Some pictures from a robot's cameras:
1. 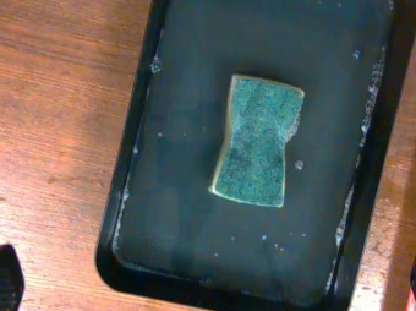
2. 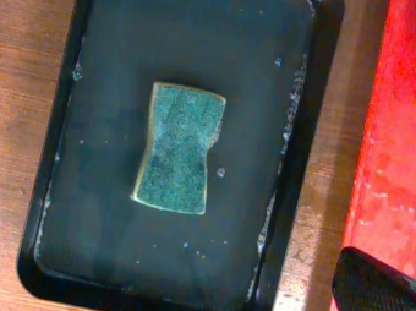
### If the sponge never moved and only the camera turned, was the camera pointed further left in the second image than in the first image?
no

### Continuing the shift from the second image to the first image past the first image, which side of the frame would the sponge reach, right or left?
right

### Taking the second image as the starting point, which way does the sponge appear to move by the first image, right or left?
right

